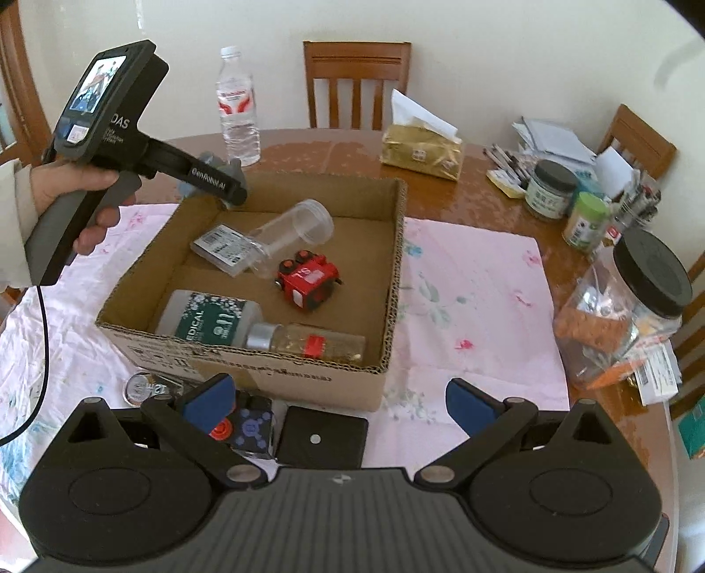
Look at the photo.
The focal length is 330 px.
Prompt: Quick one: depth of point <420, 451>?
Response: 24.0 cm

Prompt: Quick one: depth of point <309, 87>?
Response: 100.7 cm

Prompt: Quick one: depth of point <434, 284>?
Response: 34.7 cm

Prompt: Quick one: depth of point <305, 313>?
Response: 30.8 cm

